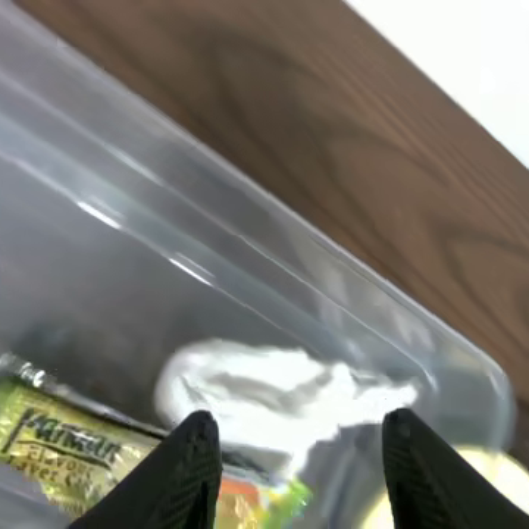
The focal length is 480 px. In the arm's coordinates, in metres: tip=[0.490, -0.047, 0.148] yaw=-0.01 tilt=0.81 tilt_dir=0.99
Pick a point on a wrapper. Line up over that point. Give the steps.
Wrapper: pixel (74, 438)
Spot straight below the gripper: (137, 391)
Offset right in the image ≈ -0.027 m
Offset up in the image ≈ -0.016 m
Image right, in the arm's axes = (cos(yaw), sin(yaw)) = (cos(-0.01), sin(-0.01)) = (1.000, -0.010)
Image up, in the arm's axes = (-sin(yaw), cos(yaw)) = (0.010, 1.000)
Move = offset right × image right + offset up × image up = -0.027 × (1.000, -0.010) + (-0.016) × (0.010, 1.000) = (-0.027, -0.016) m
New position = tip + move = (0.490, -0.047) + (-0.027, -0.016) = (0.463, -0.063) m
Distance to move = √((-0.027)² + (-0.016)²) = 0.031 m
Lined up before the move (within 0.02 m)? 0.031 ≥ 0.02, so no
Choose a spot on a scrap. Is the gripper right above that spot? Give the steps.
Scrap: pixel (262, 385)
Spot straight below the gripper: (137, 391)
Offset right in the image ≈ 0.049 m
Offset up in the image ≈ 0.003 m
Image right, in the arm's axes = (cos(yaw), sin(yaw)) = (cos(-0.01), sin(-0.01)) = (1.000, -0.010)
Image up, in the arm's axes = (-sin(yaw), cos(yaw)) = (0.010, 1.000)
Move = offset right × image right + offset up × image up = 0.049 × (1.000, -0.010) + 0.003 × (0.010, 1.000) = (0.049, 0.003) m
New position = tip + move = (0.490, -0.047) + (0.049, 0.003) = (0.539, -0.044) m
Distance to move = √(0.049² + 0.003²) = 0.049 m
Lined up (within 0.02 m)? 0.049 ≥ 0.02, so no
